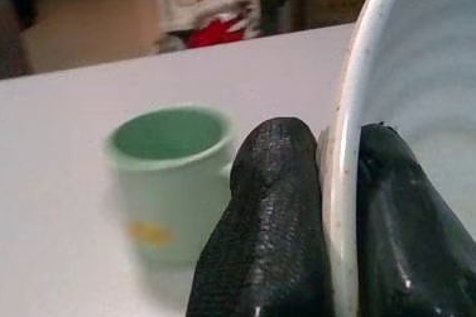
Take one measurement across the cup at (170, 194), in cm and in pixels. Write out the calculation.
Real size ≈ 10.3 cm
Edges: (170, 107), (170, 265)
Size in the image = 265 - 107 = 158 px
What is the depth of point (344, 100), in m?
0.074
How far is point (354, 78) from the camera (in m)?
0.075
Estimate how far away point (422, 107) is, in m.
0.131
